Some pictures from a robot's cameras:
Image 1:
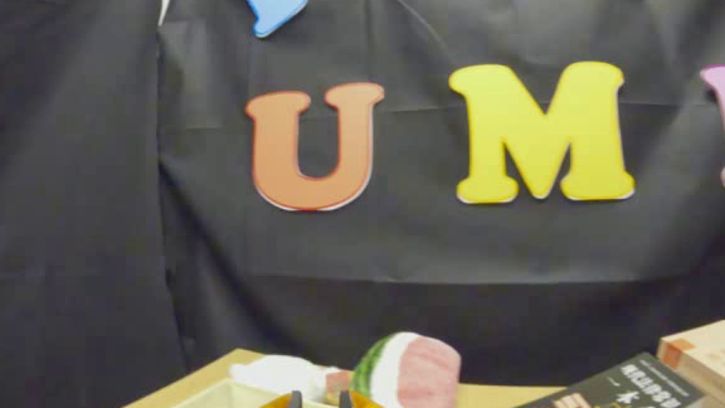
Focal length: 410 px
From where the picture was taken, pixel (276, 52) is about 903 mm away.
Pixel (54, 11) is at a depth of 672 mm.
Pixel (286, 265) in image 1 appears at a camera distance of 849 mm.
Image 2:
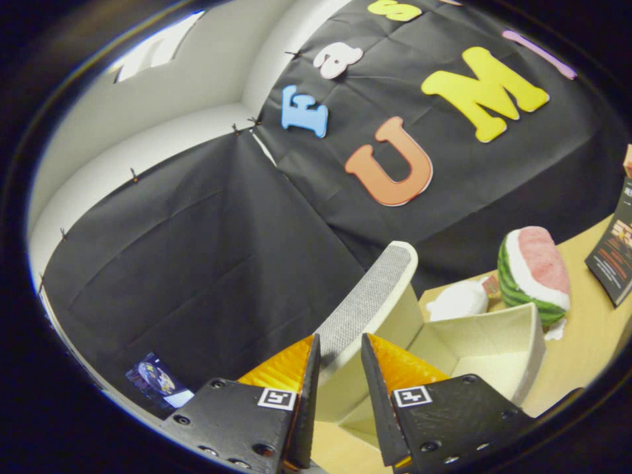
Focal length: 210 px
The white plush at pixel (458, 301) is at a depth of 367 mm.
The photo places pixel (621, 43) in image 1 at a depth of 646 mm.
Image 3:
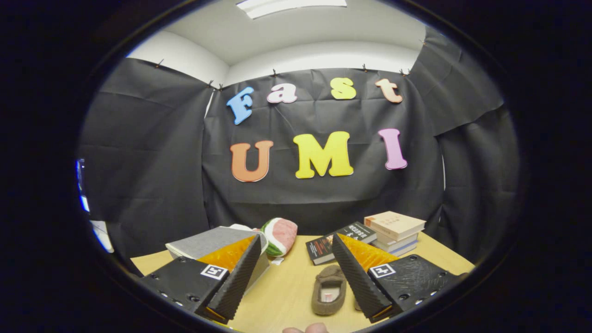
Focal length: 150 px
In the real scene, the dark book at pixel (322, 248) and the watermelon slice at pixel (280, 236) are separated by 174 mm, point to point.
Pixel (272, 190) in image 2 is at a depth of 989 mm.
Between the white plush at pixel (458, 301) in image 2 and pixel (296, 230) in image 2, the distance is 719 mm.
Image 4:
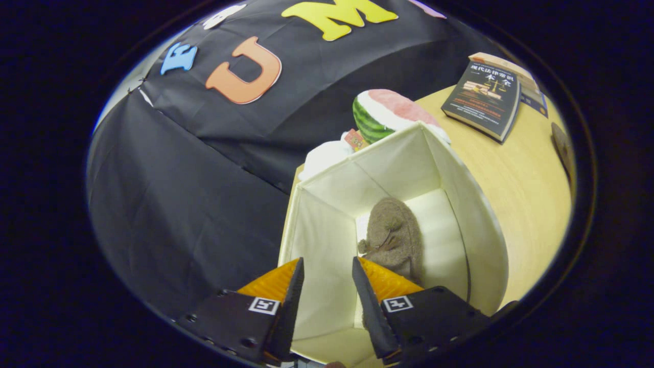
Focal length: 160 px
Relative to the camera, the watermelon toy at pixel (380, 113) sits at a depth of 263 mm.
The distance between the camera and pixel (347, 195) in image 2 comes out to 863 mm.
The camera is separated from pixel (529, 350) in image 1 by 699 mm.
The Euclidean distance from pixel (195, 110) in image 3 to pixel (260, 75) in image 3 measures 753 mm.
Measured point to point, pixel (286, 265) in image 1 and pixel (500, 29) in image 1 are 731 mm apart.
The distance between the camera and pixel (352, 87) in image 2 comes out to 610 mm.
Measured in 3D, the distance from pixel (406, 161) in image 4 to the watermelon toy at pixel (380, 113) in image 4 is 141 mm.
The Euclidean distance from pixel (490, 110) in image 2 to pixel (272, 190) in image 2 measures 975 mm.
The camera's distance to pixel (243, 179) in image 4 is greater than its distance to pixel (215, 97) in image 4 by 249 mm.
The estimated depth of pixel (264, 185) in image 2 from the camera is 991 mm.
